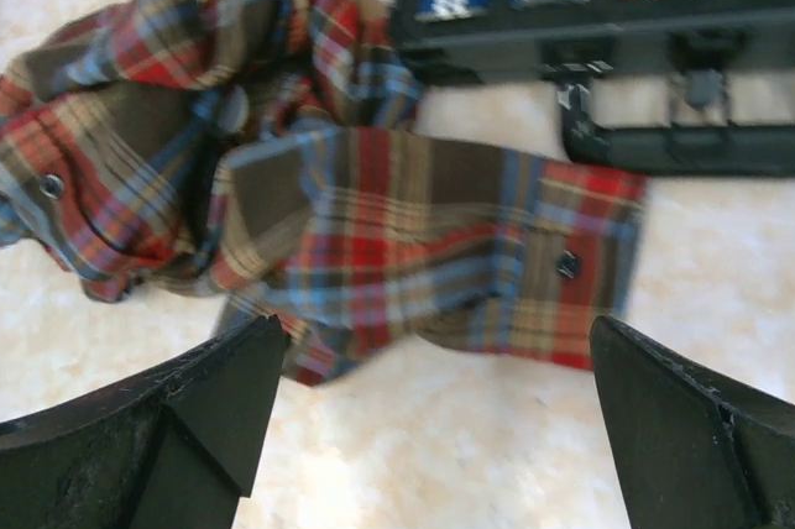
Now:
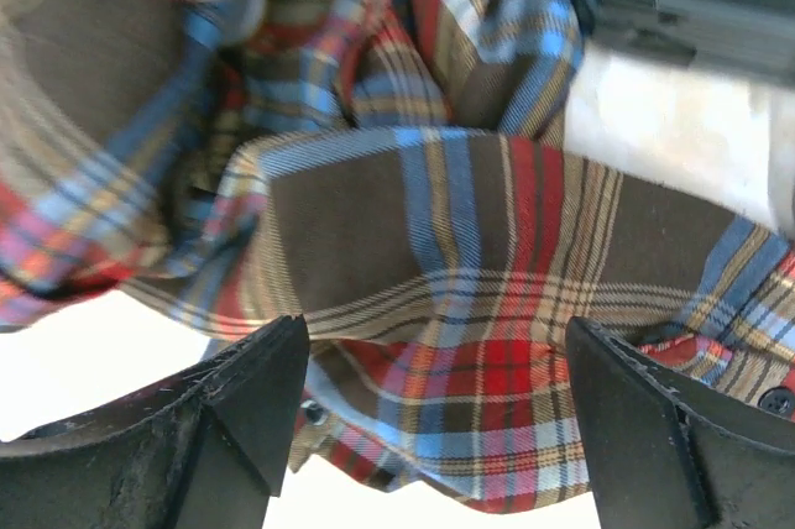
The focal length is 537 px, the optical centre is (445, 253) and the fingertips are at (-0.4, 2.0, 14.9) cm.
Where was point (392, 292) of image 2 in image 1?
[294, 214]
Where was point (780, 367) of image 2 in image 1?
[562, 239]
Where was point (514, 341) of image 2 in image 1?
[371, 239]
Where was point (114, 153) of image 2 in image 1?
[153, 166]
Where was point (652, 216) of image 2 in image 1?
[456, 160]
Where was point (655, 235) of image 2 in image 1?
[460, 170]
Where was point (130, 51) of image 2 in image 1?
[161, 115]
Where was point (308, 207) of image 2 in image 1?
[251, 182]
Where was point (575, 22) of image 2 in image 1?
[408, 74]
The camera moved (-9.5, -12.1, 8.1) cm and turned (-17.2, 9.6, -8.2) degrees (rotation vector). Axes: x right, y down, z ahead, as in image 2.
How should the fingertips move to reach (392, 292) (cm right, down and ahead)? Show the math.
Same point in image 1: (294, 214)
Lens distortion: small
Corrected for the turn = (294, 214) rotated by (17.2, -9.6, 8.2) degrees = (195, 2)
Shift in y = 2 − 292 = -290 px
Pixels from centre = 2 − 253 = -251 px
Depth = (focal length × move down − pixels from centre × move ahead) ÷ shift = (537 × (-12.1) − (-251) × 8.1) ÷ (-290) = (-6497.7 − (-2033.1)) ÷ (-290) = -4464.6 ÷ (-290) = 15.4 cm
Right of the camera = (x − centre x) × depth ÷ focal length = (392 − 445) × 15.4 ÷ 537 = -1.5 cm
Down from the camera = (y − centre y) × depth ÷ focal length = (292 − 253) × 15.4 ÷ 537 = 1.1 cm
Offset = (right, down, depth) − fingertips = (-1.5, 1.1, 15.4) − (-0.4, 2.0, 14.9) = (-1.1, -0.9, 0.5) cm
If I closed now, would that point be between the fingertips? maybe
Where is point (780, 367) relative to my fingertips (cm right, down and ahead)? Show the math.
Same point in image 1: (562, 239)
Lens distortion: small
Corrected for the turn = (562, 239) rotated by (17.2, -9.6, 8.2) degrees = (486, 85)
Shift in x = 486 − 780 = -294 px
Pixels from centre = 486 − 445 = 41 px
Depth = (focal length × move right − pixels from centre × move ahead) ÷ shift = (537 × (-9.5) − 41 × 8.1) ÷ (-294) = (-5101.5 − 332.1) ÷ (-294) = -5433.6 ÷ (-294) = 18.5 cm
Right of the camera ≈ 11.7 cm
Down from the camera ≈ 4.0 cm
Offset = (right, down, depth) − fingertips = (11.7, 4.0, 18.5) − (-0.4, 2.0, 14.9) = (12.1, 2.0, 3.6) cm
If I closed now, would that point be between the fingertips? no
